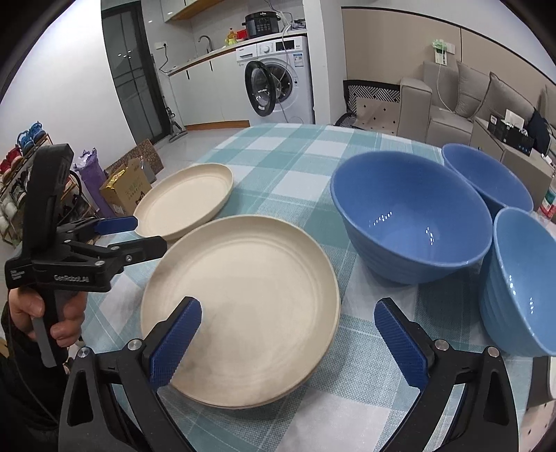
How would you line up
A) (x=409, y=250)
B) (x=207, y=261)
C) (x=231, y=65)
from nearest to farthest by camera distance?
(x=409, y=250) < (x=207, y=261) < (x=231, y=65)

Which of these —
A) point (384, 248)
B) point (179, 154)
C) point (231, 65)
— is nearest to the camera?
point (384, 248)

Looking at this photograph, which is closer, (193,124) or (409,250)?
(409,250)

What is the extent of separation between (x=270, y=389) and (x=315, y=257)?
128 mm

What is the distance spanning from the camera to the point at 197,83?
5.494 ft

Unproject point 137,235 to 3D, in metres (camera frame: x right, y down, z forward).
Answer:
(-0.264, -0.009, 0.306)

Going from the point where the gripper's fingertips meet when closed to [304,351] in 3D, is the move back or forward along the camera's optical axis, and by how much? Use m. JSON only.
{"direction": "forward", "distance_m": 0.029}

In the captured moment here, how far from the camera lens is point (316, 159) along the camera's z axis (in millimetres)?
387

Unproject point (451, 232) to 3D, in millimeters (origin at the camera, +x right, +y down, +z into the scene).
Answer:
(178, -9, 183)

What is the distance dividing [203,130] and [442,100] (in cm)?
251.2

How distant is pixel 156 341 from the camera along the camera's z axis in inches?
2.59

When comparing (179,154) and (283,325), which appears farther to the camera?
(179,154)

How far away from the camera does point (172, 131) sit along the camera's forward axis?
2.12m

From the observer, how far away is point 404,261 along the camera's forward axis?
128 mm

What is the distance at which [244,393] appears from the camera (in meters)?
0.14

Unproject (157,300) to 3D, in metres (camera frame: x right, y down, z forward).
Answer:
(-0.144, 0.066, 0.196)

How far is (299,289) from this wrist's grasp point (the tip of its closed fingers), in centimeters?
7.6

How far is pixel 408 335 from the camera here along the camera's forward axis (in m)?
0.07

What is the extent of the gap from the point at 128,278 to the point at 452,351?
1.160 feet

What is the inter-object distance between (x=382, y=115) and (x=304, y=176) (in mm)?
1842

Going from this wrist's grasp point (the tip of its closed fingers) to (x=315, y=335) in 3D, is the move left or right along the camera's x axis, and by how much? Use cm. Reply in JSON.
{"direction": "right", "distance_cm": 2.2}

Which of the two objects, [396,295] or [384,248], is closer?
[384,248]

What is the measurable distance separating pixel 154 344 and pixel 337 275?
0.19m

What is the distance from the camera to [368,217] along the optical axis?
0.23 metres

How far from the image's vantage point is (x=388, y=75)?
127.9 cm

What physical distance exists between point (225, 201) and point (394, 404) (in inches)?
12.57

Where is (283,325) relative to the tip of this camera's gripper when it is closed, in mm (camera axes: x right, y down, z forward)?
(-5, 40, 53)
